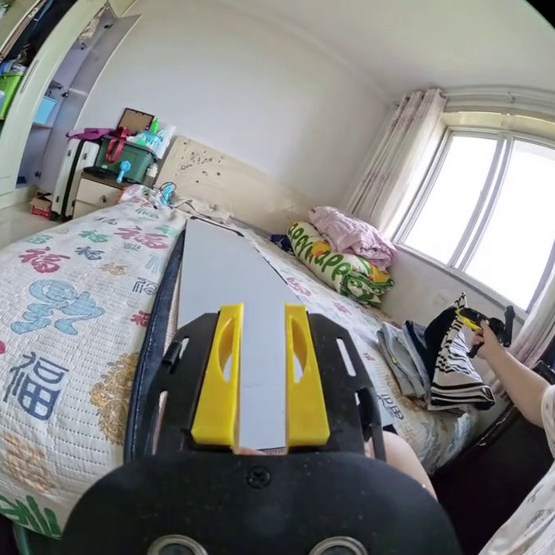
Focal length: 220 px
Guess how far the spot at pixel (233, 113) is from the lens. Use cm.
approximately 229.4 cm
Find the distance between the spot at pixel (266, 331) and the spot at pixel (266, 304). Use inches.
approximately 7.4 in
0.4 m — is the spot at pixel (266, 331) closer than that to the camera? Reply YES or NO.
NO
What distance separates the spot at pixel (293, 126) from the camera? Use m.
approximately 2.558 m
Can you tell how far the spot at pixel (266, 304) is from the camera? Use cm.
approximately 79.3 cm
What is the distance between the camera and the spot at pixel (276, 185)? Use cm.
approximately 276.3 cm
